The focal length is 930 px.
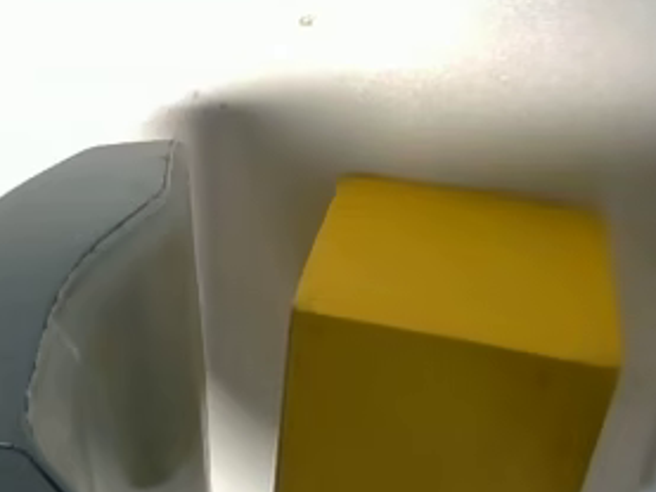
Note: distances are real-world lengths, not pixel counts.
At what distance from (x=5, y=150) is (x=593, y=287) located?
101 millimetres

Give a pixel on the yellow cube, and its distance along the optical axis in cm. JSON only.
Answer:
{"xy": [451, 353], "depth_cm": 11.6}

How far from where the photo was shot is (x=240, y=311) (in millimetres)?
170

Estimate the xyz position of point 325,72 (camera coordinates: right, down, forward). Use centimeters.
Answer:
(-0.1, -2.7, 14.4)

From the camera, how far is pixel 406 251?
0.131 meters

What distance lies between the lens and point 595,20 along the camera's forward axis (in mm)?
133

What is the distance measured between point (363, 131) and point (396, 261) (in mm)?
28

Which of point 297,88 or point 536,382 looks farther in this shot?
point 297,88

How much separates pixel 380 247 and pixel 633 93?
42 mm

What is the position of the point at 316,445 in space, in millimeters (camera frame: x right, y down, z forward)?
(-2, 27, 126)

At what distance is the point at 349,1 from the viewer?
137 millimetres

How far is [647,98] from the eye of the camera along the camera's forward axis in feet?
0.452

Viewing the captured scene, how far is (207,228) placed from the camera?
0.533 feet

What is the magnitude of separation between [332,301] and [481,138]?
4.1cm

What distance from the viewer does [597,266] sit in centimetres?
13.2

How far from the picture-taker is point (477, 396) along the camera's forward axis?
0.388ft

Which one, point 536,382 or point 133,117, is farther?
point 133,117
